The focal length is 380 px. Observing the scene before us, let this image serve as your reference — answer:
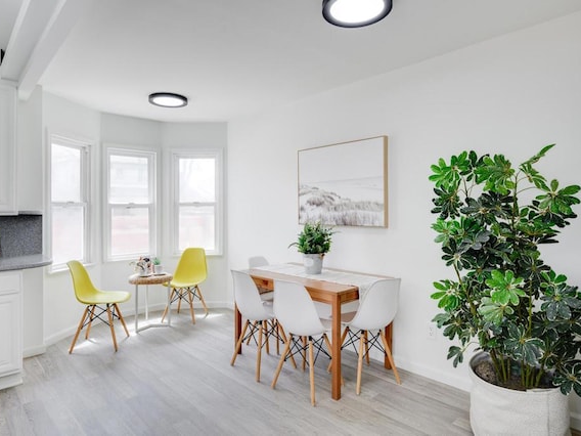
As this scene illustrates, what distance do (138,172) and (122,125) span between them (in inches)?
24.6

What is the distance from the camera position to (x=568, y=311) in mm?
1927

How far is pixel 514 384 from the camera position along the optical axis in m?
2.34

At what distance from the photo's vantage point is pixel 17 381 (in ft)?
9.72

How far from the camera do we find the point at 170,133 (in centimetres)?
520

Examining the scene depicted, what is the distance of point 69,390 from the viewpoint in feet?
9.45

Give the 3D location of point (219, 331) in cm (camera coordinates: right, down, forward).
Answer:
(-81, 128, 434)

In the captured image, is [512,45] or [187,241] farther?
[187,241]

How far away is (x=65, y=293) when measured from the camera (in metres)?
4.14

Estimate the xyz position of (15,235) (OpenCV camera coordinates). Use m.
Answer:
(-2.54, 0.17, 3.48)

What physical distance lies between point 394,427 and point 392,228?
155 centimetres

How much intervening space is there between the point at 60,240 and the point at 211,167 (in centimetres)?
208

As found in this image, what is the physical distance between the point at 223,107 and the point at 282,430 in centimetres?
344

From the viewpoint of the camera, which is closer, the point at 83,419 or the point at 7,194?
the point at 83,419

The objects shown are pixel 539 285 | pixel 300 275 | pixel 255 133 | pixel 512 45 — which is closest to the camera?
pixel 539 285

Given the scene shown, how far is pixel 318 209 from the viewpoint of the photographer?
157 inches

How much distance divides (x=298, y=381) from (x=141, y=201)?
3.22m

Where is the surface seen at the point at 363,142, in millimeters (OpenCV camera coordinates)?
(671, -691, 3549)

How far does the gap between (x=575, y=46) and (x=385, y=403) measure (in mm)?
2647

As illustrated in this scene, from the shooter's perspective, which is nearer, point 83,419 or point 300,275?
point 83,419

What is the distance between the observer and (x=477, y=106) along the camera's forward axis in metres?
2.88

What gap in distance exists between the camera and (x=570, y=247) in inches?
97.6

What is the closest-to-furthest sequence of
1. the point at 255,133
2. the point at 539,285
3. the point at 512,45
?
the point at 539,285 → the point at 512,45 → the point at 255,133
